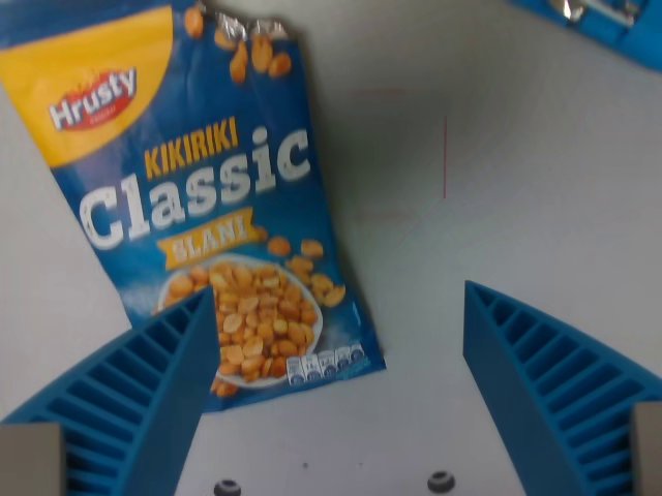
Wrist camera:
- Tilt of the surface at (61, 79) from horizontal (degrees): 0°
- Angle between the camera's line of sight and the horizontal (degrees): 68°
